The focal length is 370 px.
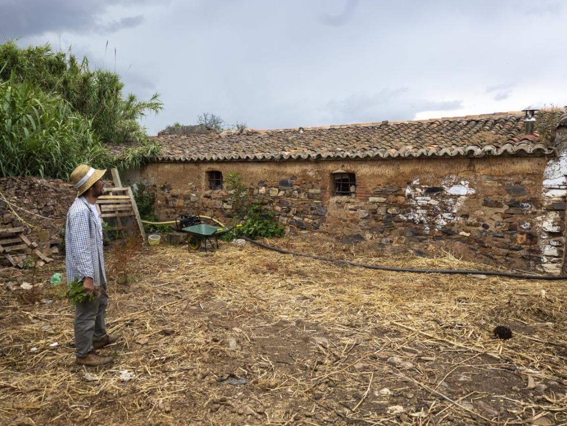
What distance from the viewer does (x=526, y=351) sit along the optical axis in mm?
3990

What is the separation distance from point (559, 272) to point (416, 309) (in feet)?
11.3

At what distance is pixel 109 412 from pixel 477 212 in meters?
6.92

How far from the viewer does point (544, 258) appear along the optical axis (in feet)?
22.0

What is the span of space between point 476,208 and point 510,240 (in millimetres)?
837

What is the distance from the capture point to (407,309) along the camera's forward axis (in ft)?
17.1

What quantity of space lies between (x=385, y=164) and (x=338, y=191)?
1343 mm

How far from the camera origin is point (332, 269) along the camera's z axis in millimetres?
7298

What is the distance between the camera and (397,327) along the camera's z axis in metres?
4.65

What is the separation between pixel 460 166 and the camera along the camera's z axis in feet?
23.9

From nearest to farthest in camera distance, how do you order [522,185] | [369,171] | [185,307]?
[185,307] → [522,185] → [369,171]

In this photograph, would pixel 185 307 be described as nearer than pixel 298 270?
Yes

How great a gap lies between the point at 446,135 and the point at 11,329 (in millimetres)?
8676

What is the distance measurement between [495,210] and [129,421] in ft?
22.7

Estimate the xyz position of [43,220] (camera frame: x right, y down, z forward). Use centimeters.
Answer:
(-500, 15, 772)

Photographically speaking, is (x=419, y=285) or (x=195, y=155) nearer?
(x=419, y=285)

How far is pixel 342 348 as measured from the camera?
4113mm

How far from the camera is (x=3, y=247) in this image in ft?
22.9

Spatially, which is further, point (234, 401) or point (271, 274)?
point (271, 274)

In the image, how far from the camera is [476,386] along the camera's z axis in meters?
3.38

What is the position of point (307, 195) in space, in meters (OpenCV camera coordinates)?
(0.60, -0.44, 9.19)

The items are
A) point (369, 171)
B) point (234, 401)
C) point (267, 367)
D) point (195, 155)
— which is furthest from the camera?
point (195, 155)

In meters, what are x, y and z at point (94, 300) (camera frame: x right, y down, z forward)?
(-1.80, 0.83, 3.54)
